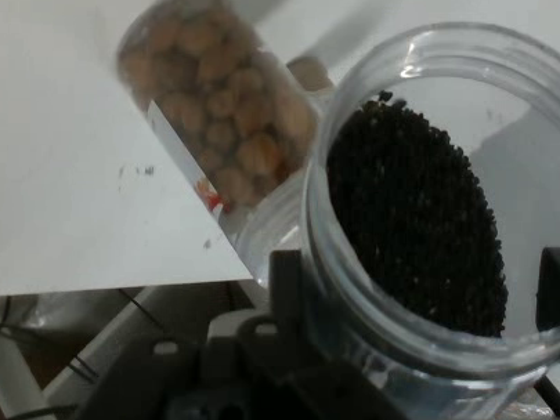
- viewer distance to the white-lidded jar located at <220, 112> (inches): 13.3
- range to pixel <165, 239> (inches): 21.2
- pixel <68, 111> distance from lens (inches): 15.0
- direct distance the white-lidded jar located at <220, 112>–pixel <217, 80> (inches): 0.6
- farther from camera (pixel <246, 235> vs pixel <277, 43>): pixel <277, 43>
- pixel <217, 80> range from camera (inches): 13.5
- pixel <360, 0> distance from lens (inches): 17.5
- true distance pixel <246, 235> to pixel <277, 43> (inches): 5.6
